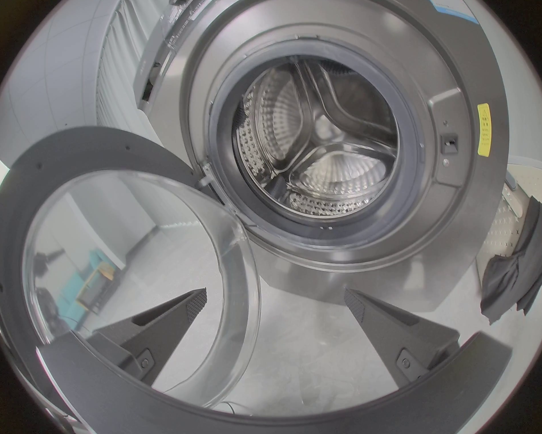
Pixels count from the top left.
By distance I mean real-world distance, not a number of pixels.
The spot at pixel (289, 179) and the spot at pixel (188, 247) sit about 125.1 cm from each other.
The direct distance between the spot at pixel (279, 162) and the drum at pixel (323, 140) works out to 18.1 cm.
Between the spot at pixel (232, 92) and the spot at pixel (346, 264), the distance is 35.2 cm.
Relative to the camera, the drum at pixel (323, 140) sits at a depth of 40.2 cm.
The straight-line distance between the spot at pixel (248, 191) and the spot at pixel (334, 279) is 29.2 cm.
